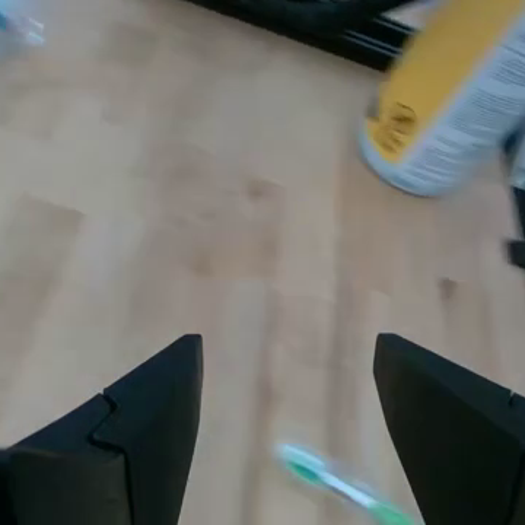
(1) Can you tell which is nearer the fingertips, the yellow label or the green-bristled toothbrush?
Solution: The green-bristled toothbrush.
